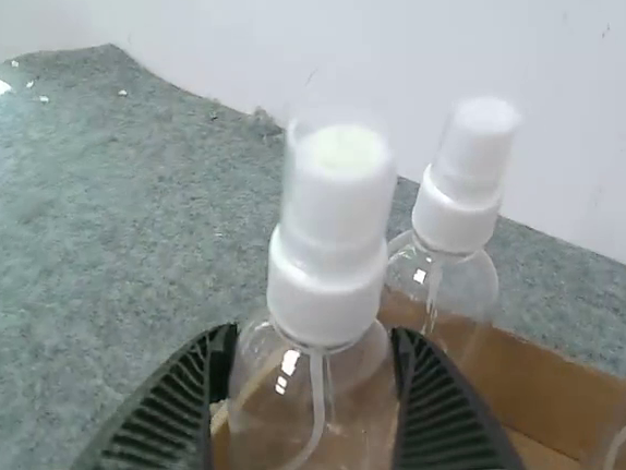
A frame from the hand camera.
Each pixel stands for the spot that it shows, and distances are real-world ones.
1. Point (589, 209) is how far from point (309, 34)? Round it.
0.24 m
2. Work out which of point (407, 120) and point (536, 89) is closer to the camera.
Point (536, 89)
3. Please report how much more distance separates the camera from point (526, 322) than from point (7, 446). Round it.
0.07 m
4. Tell me the distance between point (482, 371) and point (526, 322). Round it.
0.07 m
